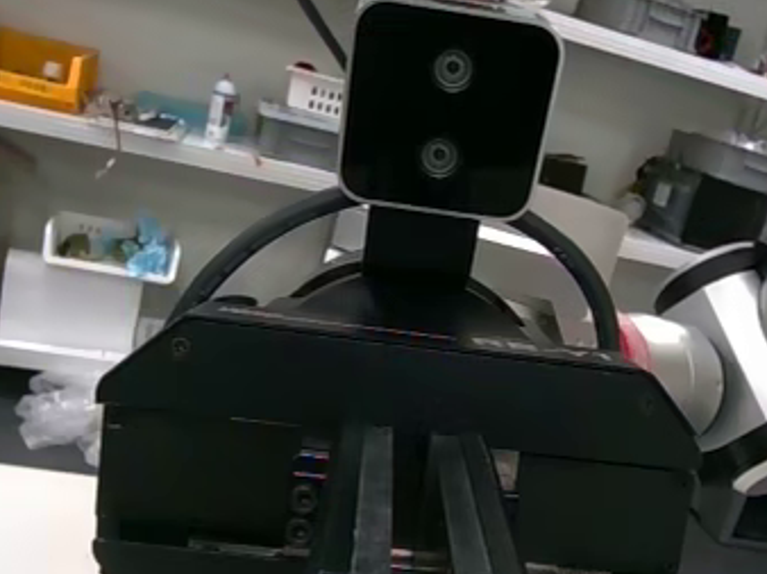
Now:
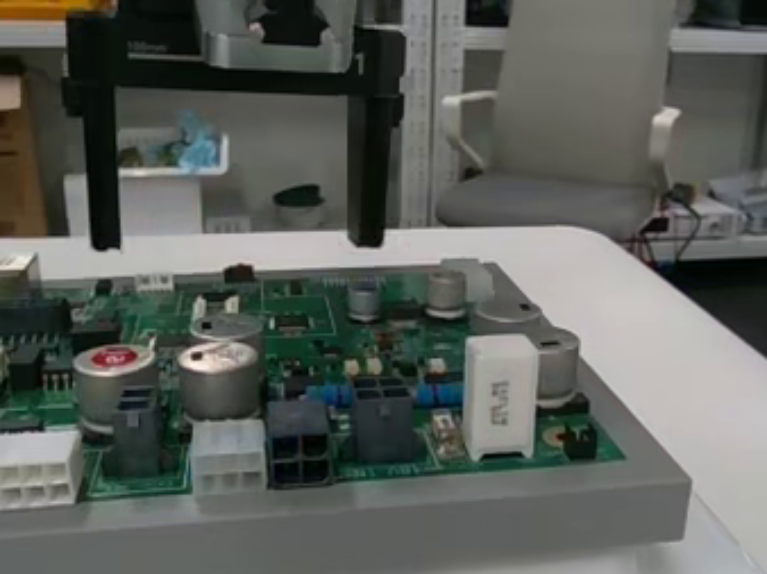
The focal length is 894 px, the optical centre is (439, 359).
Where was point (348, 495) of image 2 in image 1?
out of view
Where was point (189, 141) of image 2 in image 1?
[142, 243]
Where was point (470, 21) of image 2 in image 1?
hidden
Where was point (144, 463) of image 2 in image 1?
out of view
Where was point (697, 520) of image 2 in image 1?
out of view
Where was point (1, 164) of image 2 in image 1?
out of view
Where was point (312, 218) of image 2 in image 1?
hidden
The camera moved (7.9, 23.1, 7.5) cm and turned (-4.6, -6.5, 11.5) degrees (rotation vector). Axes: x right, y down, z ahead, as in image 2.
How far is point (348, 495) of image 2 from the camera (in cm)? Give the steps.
In image 1: out of view, so can't triangulate
Depth by eye ≈ 17.7 cm
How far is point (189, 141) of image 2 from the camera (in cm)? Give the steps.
In image 1: (142, 243)
Lens distortion: small
Corrected for the turn = (142, 243) rotated by (4.6, 6.5, -11.5) degrees = (224, 225)
Parallax in y = 225 - 141 = 84 px
Pixels from centre = 225 - 359 = -134 px
Depth = (focal length × move down - pixels from centre × move ahead) / parallax = (894 × 23.1 - (-134) × 7.5) / 84 = (20651.4 - (-1005)) / 84 = 21656.4 / 84 = 257.8 cm
